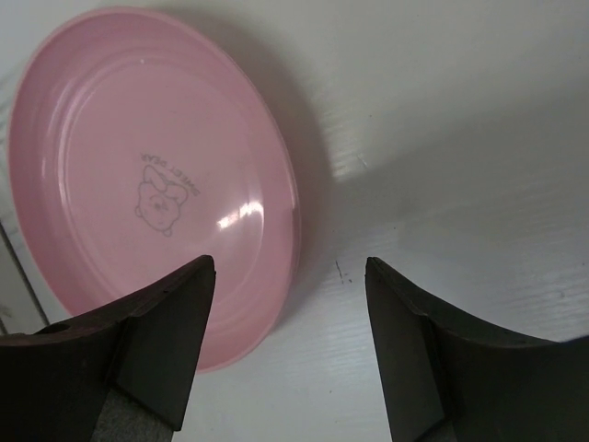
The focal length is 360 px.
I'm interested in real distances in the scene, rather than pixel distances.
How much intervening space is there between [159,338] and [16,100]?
0.663 ft

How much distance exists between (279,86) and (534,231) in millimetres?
131

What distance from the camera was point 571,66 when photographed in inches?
5.25

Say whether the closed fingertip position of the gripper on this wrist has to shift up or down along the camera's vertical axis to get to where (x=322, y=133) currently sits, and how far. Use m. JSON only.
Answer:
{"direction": "up", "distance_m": 0.060}

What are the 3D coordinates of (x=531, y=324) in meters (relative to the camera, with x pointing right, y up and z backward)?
(0.102, -0.047, -0.159)

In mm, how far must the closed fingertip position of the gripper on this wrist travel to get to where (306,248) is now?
42

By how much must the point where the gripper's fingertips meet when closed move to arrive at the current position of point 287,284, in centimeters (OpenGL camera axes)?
(-0.1, -1.3, -2.6)

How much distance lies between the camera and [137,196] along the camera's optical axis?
0.221 meters

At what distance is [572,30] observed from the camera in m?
0.131

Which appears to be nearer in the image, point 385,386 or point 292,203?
point 385,386

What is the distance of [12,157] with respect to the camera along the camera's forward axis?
0.224 metres

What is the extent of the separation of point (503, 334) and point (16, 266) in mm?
346

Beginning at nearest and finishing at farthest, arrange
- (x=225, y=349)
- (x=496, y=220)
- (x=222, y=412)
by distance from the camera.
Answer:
(x=496, y=220) → (x=225, y=349) → (x=222, y=412)

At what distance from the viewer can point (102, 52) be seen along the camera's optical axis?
0.631ft

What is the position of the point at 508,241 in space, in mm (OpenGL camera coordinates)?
(89, -10, -155)

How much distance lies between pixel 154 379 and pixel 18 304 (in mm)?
289

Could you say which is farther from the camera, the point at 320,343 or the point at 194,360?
the point at 320,343

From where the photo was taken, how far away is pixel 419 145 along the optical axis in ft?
0.521

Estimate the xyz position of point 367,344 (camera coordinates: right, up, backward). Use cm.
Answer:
(3.4, -6.7, -19.1)

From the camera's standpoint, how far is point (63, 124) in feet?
0.730

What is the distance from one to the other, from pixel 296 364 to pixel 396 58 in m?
0.169

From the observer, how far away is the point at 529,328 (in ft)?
0.523

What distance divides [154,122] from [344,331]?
0.156m

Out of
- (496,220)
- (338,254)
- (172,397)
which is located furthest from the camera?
(338,254)

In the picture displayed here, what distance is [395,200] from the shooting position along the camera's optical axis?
6.62 inches

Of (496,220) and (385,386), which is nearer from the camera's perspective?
(385,386)

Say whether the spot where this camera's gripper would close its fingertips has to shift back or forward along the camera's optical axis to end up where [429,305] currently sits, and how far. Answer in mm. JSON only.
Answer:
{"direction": "back", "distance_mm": 57}
